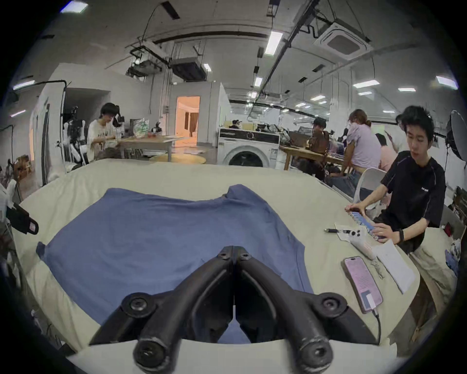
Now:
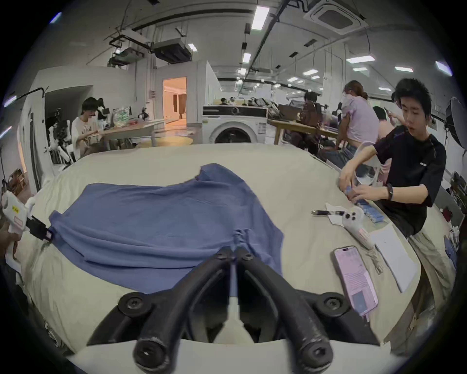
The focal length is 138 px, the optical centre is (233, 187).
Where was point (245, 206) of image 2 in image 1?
[270, 223]
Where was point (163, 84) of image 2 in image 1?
[177, 101]
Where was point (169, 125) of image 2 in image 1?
[180, 142]
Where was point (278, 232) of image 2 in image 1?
[301, 246]
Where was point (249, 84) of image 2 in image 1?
[259, 108]
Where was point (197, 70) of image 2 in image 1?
[211, 90]
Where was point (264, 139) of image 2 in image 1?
[275, 164]
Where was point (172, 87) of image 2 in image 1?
[185, 104]
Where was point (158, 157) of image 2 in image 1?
[179, 173]
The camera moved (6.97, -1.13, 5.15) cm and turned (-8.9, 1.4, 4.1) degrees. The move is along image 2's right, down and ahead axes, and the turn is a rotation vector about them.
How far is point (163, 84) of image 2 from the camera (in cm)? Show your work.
In image 1: (177, 101)
Lens distortion: too large to triangulate
Depth by eye ≈ 440.4 cm
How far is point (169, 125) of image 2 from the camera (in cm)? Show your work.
In image 1: (180, 142)
Lens distortion: too large to triangulate
Depth by eye ≈ 561.9 cm
